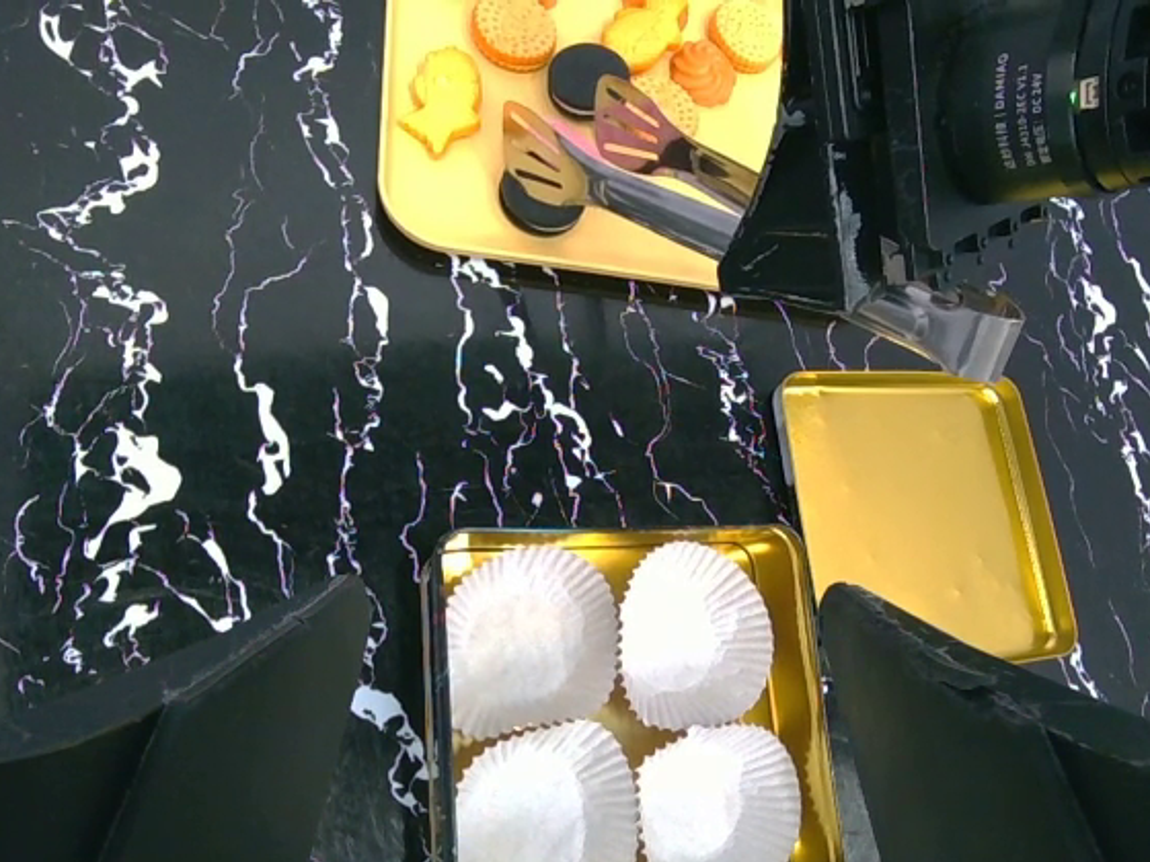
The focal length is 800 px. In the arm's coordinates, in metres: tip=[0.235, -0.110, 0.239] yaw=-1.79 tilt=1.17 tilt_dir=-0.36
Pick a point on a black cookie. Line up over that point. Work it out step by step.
Black cookie: at (576, 66)
Going straight down, the gripper lands at: (451, 670)
Error right in the image: about 0.051 m
Error up in the image: about 0.336 m
Image right, in the arm's axes = (cos(yaw), sin(yaw)) = (cos(-1.79), sin(-1.79)) = (-0.217, -0.976)
Image up, in the arm's axes = (-sin(yaw), cos(yaw)) = (0.976, -0.217)
Move = error right * image right + error up * image up = 0.051 * (-0.217, -0.976) + 0.336 * (0.976, -0.217) = (0.317, -0.123) m
Target = tip + move = (0.235, -0.110) + (0.317, -0.123) = (0.552, -0.233) m
Length of the move = sqrt(0.317^2 + (-0.123)^2) = 0.340 m
Already lined up (within 0.02 m)? 0.340 >= 0.02, so no
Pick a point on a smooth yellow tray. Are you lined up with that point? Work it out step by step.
Smooth yellow tray: at (440, 200)
Going straight down, the gripper lands at: (451, 670)
Error right in the image: about -0.016 m
Error up in the image: about 0.241 m
Image right, in the arm's axes = (cos(yaw), sin(yaw)) = (cos(-1.79), sin(-1.79)) = (-0.217, -0.976)
Image up, in the arm's axes = (-sin(yaw), cos(yaw)) = (0.976, -0.217)
Move = error right * image right + error up * image up = -0.016 * (-0.217, -0.976) + 0.241 * (0.976, -0.217) = (0.239, -0.037) m
Target = tip + move = (0.235, -0.110) + (0.239, -0.037) = (0.474, -0.147) m
Length of the move = sqrt(0.239^2 + (-0.037)^2) = 0.242 m
Lined up (within 0.02 m)? 0.242 >= 0.02, so no
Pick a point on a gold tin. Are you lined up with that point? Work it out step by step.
Gold tin: at (769, 553)
Going straight down, the gripper lands at: (451, 670)
Error right in the image: about 0.150 m
Error up in the image: about 0.062 m
Image right, in the arm's axes = (cos(yaw), sin(yaw)) = (cos(-1.79), sin(-1.79)) = (-0.217, -0.976)
Image up, in the arm's axes = (-sin(yaw), cos(yaw)) = (0.976, -0.217)
Move = error right * image right + error up * image up = 0.150 * (-0.217, -0.976) + 0.062 * (0.976, -0.217) = (0.028, -0.160) m
Target = tip + move = (0.235, -0.110) + (0.028, -0.160) = (0.263, -0.270) m
Length of the move = sqrt(0.028^2 + (-0.160)^2) = 0.162 m
Lined up (within 0.02 m)? 0.162 >= 0.02, so no
